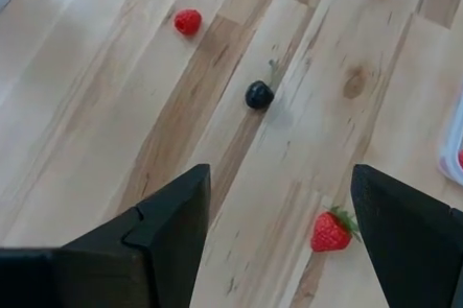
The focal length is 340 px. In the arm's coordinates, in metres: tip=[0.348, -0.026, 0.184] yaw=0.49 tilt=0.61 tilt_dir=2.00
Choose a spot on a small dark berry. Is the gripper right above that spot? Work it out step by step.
Small dark berry: at (258, 94)
Spot straight below the gripper: (260, 202)
Offset right in the picture ≈ -0.003 m
Offset up in the picture ≈ 0.092 m
Picture right, in the arm's axes = (cos(yaw), sin(yaw)) = (cos(0.49), sin(0.49)) = (0.882, 0.471)
Picture up, in the arm's axes = (-sin(yaw), cos(yaw)) = (-0.471, 0.882)
Move = offset right * picture right + offset up * picture up = -0.003 * (0.882, 0.471) + 0.092 * (-0.471, 0.882) = (-0.046, 0.080) m
Target = tip + move = (0.348, -0.026) + (-0.046, 0.080) = (0.302, 0.054) m
Length of the move = sqrt((-0.046)^2 + 0.080^2) = 0.092 m
Lined up (within 0.02 m)? 0.092 >= 0.02, so no
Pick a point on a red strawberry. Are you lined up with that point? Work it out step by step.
Red strawberry: at (188, 17)
Spot straight below the gripper: (260, 202)
Offset right in the picture ≈ -0.070 m
Offset up in the picture ≈ 0.169 m
Picture right, in the arm's axes = (cos(yaw), sin(yaw)) = (cos(0.49), sin(0.49)) = (0.882, 0.471)
Picture up, in the arm's axes = (-sin(yaw), cos(yaw)) = (-0.471, 0.882)
Move = offset right * picture right + offset up * picture up = -0.070 * (0.882, 0.471) + 0.169 * (-0.471, 0.882) = (-0.141, 0.116) m
Target = tip + move = (0.348, -0.026) + (-0.141, 0.116) = (0.207, 0.090) m
Length of the move = sqrt((-0.141)^2 + 0.116^2) = 0.183 m
Lined up (within 0.02 m)? 0.183 >= 0.02, so no
